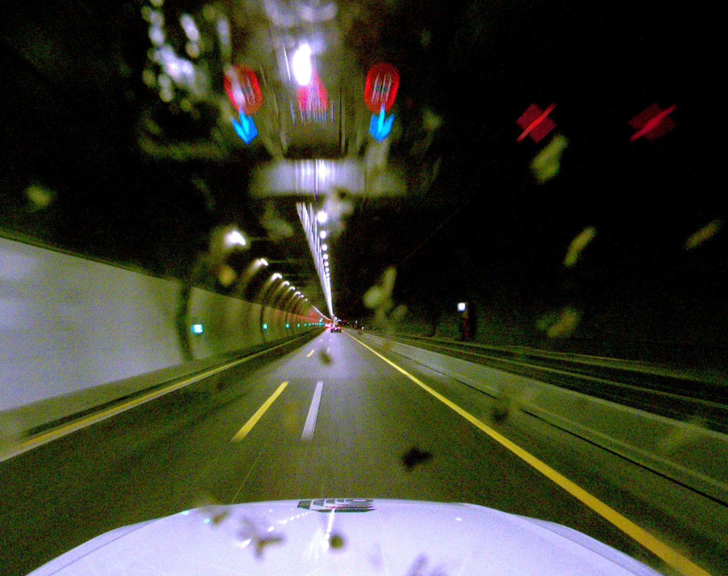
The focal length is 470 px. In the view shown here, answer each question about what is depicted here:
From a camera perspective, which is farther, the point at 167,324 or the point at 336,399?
the point at 167,324

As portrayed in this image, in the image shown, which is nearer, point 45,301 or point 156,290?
point 45,301

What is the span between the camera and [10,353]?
26.2ft

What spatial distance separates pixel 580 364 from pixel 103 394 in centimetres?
1494

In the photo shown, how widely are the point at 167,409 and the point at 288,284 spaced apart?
1346 inches

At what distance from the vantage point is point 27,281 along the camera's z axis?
8.61 metres

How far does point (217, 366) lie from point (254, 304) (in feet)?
56.0

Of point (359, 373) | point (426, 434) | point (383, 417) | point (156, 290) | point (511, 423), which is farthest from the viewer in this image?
point (156, 290)

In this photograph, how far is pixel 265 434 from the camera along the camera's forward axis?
636 centimetres

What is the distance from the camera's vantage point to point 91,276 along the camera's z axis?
35.6ft

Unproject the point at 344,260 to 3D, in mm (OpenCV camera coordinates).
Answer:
(-2163, -2732, 48363)

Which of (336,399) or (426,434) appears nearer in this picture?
(426,434)

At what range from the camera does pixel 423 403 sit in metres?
8.66

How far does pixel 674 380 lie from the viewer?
12.0m

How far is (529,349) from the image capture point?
974 inches

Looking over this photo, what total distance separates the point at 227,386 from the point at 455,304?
104ft

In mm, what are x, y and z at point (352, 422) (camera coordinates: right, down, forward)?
(-204, 2046, 7064)

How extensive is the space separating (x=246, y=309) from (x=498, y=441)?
26669 mm

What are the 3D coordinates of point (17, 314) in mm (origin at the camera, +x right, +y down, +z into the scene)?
(-6569, 484, 8298)

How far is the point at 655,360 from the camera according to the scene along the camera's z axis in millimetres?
16115

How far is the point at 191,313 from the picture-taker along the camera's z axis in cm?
1907

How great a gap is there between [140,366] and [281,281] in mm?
26067

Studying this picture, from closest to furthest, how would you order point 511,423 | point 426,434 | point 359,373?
point 426,434, point 511,423, point 359,373
